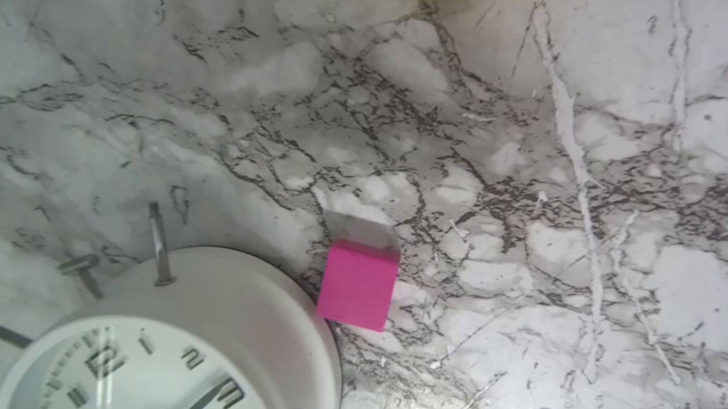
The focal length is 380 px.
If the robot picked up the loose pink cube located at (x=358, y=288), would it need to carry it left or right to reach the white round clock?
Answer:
left
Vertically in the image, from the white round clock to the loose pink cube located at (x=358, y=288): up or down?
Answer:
up
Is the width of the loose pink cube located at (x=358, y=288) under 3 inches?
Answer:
Yep
